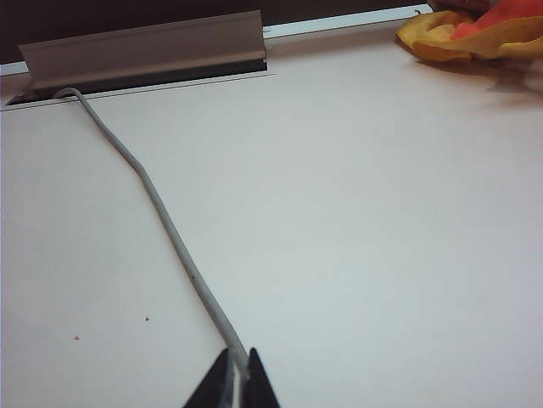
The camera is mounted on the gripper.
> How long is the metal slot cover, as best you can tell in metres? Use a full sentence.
In the real world, the longest dimension of the metal slot cover is about 0.37 meters.
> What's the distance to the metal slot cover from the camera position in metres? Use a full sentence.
Along the camera's viewing axis, the metal slot cover is 0.60 meters out.
